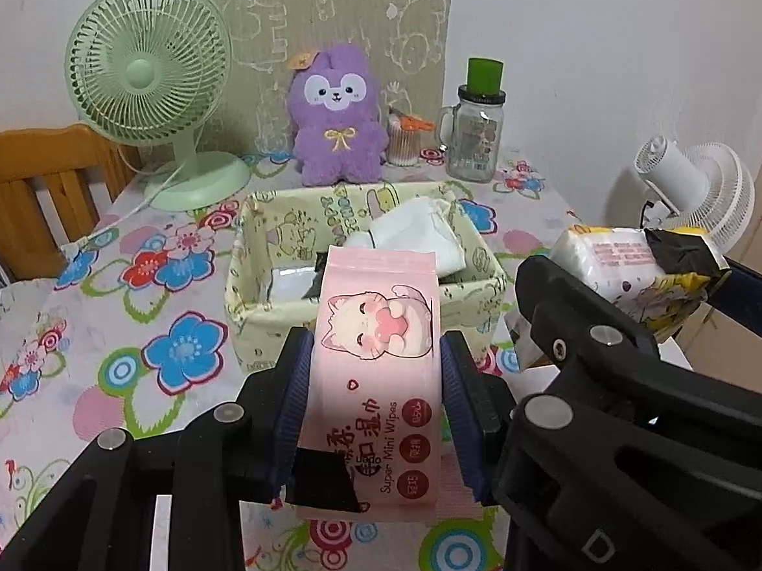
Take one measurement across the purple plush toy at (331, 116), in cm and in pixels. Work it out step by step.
Physical size ≈ 12.7 cm
Opposite edges: (294, 122), (378, 109)
Size in pixels = √((378 − 294)² + (122 − 109)²) = 85 px
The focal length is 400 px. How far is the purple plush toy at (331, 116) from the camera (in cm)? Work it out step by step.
Distance = focal length × physical size / size in pixels = 400 × 12.7 / 85 = 59.8 cm
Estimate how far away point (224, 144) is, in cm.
67.3
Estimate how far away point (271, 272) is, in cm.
39.5
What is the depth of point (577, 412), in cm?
5.3
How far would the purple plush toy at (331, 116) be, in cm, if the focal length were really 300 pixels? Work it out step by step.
Distance = focal length × physical size / size in pixels = 300 × 12.7 / 85 = 44.8 cm
